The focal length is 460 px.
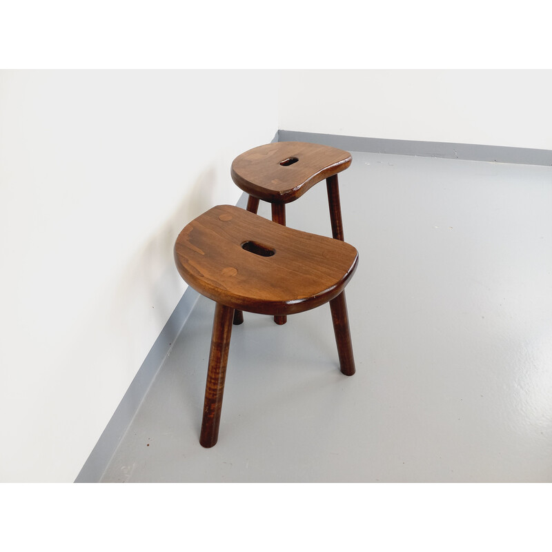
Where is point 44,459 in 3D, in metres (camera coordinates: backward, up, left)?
(-0.88, -0.35, 0.45)

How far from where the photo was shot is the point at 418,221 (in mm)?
2217

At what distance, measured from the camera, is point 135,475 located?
1.10m

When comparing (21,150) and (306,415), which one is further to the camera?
(306,415)

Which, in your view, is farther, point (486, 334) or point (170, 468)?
point (486, 334)

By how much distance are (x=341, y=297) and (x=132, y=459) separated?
663 millimetres

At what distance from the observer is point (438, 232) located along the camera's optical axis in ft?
6.98

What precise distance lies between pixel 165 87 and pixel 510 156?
8.14ft

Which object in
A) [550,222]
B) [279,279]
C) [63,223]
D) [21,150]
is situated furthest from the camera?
[550,222]

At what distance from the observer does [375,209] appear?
2.30m

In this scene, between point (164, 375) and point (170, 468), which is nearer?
point (170, 468)

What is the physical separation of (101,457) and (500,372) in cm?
117

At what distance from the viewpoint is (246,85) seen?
2066 mm

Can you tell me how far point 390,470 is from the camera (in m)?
1.14

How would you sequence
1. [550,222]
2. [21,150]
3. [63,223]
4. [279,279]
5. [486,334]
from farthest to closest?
[550,222] → [486,334] → [279,279] → [63,223] → [21,150]

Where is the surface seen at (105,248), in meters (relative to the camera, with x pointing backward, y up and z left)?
(-1.00, 0.06, 0.37)

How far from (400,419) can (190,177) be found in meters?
0.96

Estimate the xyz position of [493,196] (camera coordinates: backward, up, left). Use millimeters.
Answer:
(-2484, 432, -1176)

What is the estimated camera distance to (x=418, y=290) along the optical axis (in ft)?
5.76

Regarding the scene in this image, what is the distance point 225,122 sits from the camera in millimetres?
1783

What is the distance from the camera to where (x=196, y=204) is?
1.58m

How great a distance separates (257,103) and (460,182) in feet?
4.07

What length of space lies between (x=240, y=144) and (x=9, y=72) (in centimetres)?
142
